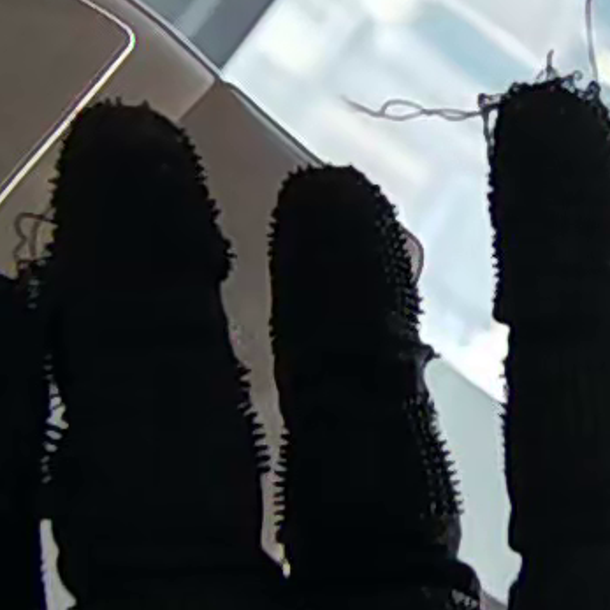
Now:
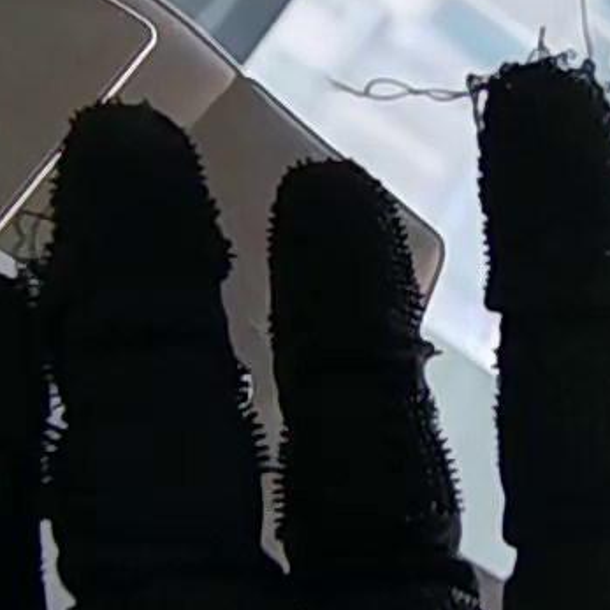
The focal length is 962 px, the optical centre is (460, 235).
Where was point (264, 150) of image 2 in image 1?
[246, 153]
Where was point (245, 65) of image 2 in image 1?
[223, 70]
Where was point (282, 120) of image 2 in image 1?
[261, 124]
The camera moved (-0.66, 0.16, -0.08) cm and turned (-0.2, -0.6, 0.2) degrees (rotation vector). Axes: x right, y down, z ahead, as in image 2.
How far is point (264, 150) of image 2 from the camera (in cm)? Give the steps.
In image 1: (246, 153)
Lens distortion: small
Corrected for the turn = (246, 153) rotated by (0.2, 0.6, -0.2) degrees = (256, 151)
Disparity in x = 256 - 264 = -8 px, too small to triangulate
Depth by eye ≈ 57.1 cm
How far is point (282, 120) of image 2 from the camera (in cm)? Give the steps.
In image 1: (261, 124)
Lens distortion: small
Corrected for the turn = (261, 124) rotated by (0.2, 0.6, -0.2) degrees = (271, 122)
Disparity in x = 271 - 282 = -11 px
Pixels from centre = 271 - 460 = -189 px
Depth = (focal length * move right - pixels from centre * move ahead) / disparity = (962 * (-0.66) - (-189) * (-0.08)) / (-11) = (-634.92 - 15.12) / (-11) = -650.04 / (-11) = 59.1 cm
